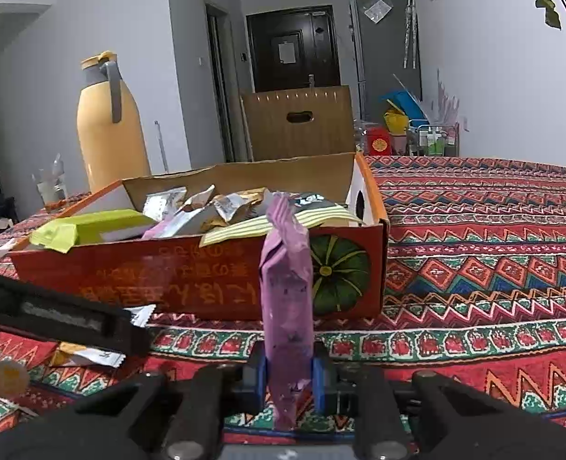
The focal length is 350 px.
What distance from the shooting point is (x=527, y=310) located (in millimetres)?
203

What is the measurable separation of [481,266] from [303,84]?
15.576 feet

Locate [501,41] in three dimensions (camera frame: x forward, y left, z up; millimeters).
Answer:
(1046, -868, 799)

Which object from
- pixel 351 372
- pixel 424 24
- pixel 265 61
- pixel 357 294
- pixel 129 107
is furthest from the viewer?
pixel 265 61

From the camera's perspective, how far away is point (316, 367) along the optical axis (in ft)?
0.35

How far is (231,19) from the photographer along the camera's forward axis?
378.9cm

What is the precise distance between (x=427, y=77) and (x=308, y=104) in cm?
177.9

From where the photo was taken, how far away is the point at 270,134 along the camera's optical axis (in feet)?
3.94

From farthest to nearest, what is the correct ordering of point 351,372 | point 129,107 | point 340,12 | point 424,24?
1. point 340,12
2. point 424,24
3. point 129,107
4. point 351,372

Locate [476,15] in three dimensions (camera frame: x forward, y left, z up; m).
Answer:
(1.223, -0.895, 1.052)

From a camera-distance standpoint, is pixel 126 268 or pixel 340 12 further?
pixel 340 12

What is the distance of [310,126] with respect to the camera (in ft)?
3.94

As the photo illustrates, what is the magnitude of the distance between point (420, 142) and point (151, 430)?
2.06 metres

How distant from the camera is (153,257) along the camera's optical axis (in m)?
0.22

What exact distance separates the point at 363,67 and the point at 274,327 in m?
3.08

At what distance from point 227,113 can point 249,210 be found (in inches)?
148.57

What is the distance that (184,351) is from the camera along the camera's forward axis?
21.5 centimetres

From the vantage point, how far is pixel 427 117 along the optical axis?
2472mm

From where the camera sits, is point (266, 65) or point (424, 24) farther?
point (266, 65)

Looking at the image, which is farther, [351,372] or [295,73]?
[295,73]

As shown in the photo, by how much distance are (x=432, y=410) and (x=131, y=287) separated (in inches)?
8.94

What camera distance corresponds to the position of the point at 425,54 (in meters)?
2.36

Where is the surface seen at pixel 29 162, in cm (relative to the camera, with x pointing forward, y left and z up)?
(305.4, 281.0, 83.4)
